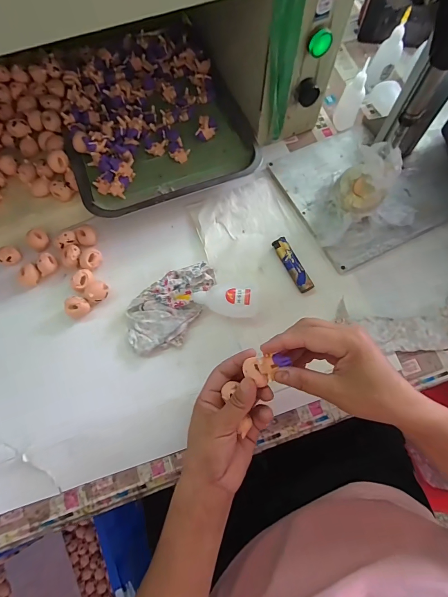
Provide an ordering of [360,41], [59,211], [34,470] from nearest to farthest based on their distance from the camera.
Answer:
[34,470] → [59,211] → [360,41]

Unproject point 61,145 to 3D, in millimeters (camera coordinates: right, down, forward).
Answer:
(-234, -221, 470)

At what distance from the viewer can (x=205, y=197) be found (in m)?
0.478

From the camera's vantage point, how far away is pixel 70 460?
360 mm

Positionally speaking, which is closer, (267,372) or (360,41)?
(267,372)

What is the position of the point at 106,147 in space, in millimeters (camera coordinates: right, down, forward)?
(-169, -217, 469)

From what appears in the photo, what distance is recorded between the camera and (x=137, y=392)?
0.391 meters

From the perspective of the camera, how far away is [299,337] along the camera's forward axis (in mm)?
293

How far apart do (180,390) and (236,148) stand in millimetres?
354

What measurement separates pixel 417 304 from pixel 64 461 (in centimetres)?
46.8

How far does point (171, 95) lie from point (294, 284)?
0.357 metres

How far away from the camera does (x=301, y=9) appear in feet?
1.133

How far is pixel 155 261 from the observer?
45.6cm

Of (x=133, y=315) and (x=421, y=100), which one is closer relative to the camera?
(x=421, y=100)

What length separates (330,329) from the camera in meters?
0.293

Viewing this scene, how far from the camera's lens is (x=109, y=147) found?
47.2 cm

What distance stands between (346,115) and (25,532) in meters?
0.682

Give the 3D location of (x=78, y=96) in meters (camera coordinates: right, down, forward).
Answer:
(-0.217, -0.301, 0.486)

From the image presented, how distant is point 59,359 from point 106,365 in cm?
5.6

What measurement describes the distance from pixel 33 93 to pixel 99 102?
9.3 centimetres

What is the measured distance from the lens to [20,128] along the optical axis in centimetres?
47.7

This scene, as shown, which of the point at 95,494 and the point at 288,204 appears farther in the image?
the point at 288,204

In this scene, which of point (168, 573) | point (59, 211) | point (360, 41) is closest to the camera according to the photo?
point (168, 573)
